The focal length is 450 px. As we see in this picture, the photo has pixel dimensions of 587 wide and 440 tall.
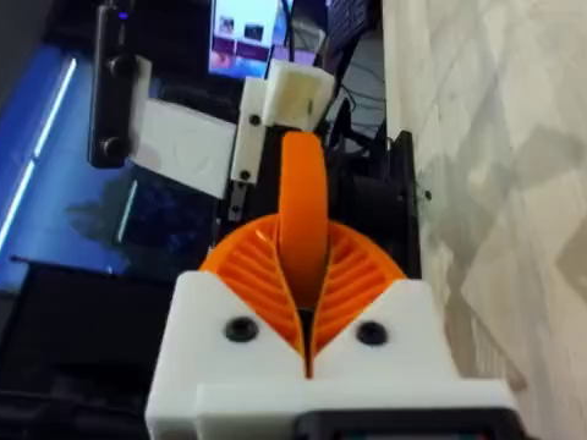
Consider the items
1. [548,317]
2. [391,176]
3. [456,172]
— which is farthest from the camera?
[391,176]

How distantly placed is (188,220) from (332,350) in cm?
262.4

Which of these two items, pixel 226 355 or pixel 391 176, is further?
pixel 391 176

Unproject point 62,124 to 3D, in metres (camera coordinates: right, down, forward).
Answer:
(-1.394, -0.583, 2.720)

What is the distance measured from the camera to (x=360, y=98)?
8.746 ft

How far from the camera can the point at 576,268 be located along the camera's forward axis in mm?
248

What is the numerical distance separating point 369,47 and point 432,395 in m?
2.780

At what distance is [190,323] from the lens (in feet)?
0.459

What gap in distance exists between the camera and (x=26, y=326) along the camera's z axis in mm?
1302

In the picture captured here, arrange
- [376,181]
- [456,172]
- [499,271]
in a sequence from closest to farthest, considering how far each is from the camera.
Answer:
[499,271] → [456,172] → [376,181]

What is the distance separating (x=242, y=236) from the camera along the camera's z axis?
0.177 metres

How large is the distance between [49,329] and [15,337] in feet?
0.280

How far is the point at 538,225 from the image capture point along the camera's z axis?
28.5 cm

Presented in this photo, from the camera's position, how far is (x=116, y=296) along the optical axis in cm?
143.5

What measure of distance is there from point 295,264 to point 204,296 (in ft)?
0.128

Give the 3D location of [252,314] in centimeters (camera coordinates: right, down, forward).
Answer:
(-1.3, 3.0, 14.4)

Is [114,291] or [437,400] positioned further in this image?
[114,291]

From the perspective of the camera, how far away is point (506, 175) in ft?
1.080

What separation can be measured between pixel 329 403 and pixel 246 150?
8.94 inches

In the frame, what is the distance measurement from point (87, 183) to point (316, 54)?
1548mm

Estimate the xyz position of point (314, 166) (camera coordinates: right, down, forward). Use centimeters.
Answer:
(0.9, -2.2, 18.2)

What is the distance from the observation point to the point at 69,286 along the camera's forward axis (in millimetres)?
1417
